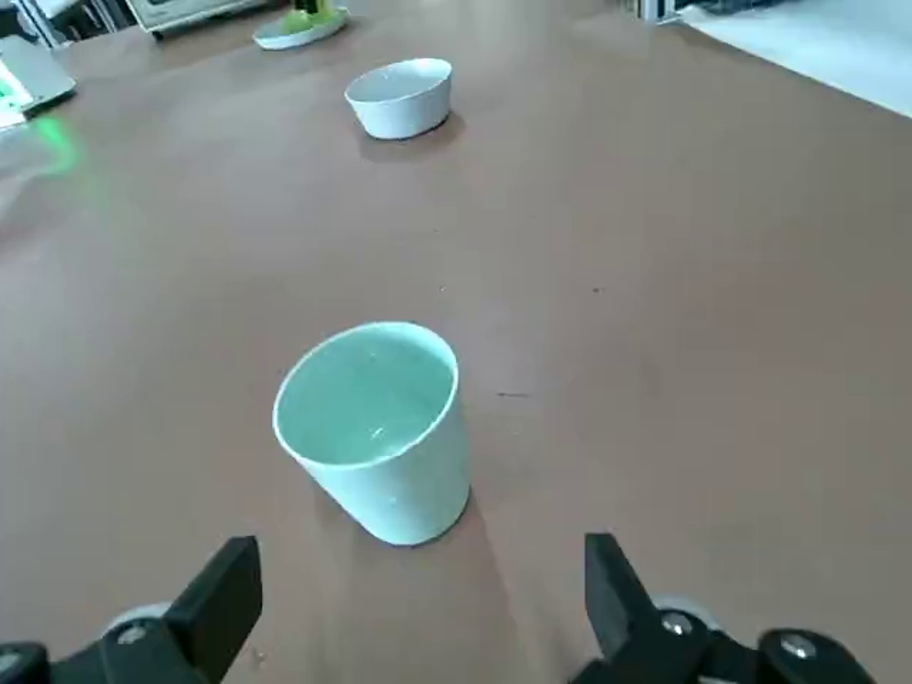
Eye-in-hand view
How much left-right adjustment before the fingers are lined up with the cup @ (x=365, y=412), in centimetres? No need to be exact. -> Maybe 4 centimetres to the left.
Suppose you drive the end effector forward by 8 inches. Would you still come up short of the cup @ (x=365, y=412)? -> No.
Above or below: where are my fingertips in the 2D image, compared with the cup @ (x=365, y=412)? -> In the 2D image, the fingertips are below the cup @ (x=365, y=412).
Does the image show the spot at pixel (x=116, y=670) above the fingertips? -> No.
